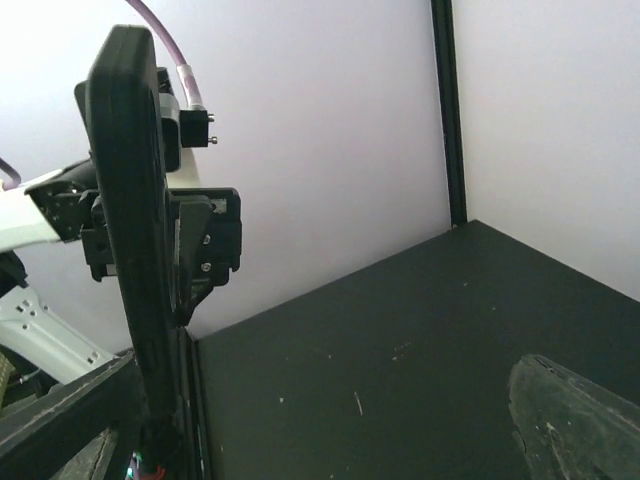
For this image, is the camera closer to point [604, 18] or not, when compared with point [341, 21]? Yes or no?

yes

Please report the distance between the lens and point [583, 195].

It's roughly 0.656 m from the lens.

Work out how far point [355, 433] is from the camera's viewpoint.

The depth is 0.561 m.

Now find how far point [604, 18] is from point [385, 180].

Approximately 0.475 m.

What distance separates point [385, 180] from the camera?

Depth: 0.907 m.

